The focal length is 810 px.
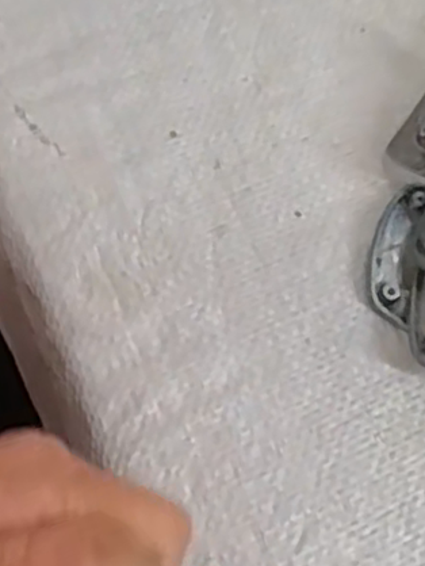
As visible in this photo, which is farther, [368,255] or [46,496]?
[368,255]

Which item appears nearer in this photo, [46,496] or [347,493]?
[46,496]

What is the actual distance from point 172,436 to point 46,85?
0.143m

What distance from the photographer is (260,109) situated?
316 millimetres

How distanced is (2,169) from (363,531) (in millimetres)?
182

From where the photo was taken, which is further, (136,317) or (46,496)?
(136,317)

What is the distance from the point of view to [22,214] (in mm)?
306

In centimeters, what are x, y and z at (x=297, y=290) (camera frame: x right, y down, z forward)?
(3.1, 0.2, 29.3)

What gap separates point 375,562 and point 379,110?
0.163m

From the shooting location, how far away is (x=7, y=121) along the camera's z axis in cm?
31.3

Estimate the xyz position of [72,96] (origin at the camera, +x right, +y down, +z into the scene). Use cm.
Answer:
(-5.5, -7.4, 31.5)

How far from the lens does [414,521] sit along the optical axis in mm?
272

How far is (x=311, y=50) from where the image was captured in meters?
0.326

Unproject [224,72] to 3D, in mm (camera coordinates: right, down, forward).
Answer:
(5, -85, 320)

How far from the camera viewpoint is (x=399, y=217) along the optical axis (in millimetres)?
296

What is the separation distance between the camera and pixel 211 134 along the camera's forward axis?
0.311 metres

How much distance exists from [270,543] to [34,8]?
0.732ft

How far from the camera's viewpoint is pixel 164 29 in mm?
329

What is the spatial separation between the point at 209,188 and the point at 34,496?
0.142 m

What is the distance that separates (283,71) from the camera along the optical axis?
323 millimetres

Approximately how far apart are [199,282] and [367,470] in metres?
0.085
